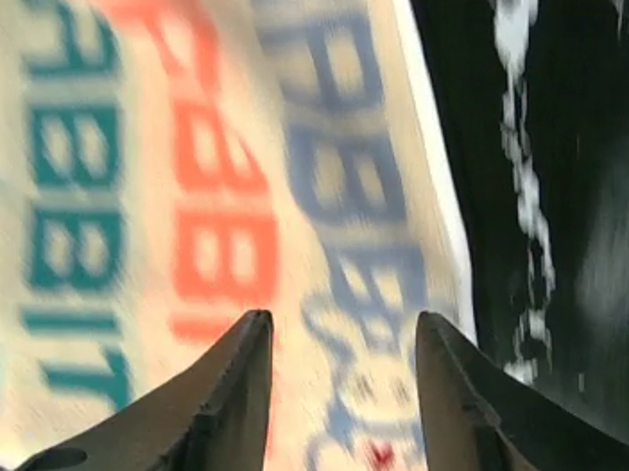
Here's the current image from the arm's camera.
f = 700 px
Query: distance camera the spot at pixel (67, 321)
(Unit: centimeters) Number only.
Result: 28.2
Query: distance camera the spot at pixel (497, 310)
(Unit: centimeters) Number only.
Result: 23.2
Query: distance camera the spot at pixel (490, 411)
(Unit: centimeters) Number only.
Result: 9.0
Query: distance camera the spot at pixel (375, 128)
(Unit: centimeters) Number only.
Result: 23.6
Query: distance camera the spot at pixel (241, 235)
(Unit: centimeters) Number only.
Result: 25.4
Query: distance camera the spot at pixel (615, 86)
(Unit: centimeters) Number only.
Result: 21.2
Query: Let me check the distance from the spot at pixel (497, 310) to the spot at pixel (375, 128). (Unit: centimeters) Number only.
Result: 7.4
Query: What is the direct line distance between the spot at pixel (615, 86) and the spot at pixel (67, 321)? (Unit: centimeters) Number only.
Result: 21.8
